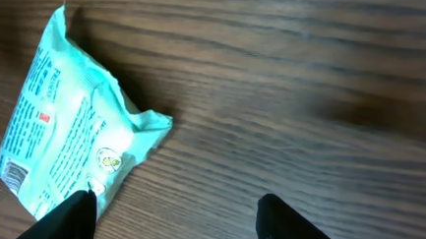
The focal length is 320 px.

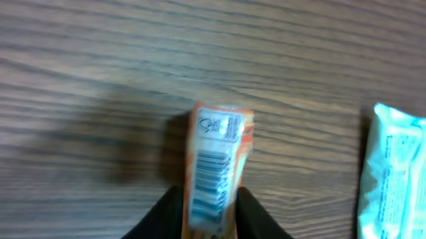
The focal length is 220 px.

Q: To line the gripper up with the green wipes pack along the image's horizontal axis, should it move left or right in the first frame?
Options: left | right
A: left
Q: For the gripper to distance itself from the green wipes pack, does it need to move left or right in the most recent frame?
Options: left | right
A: left
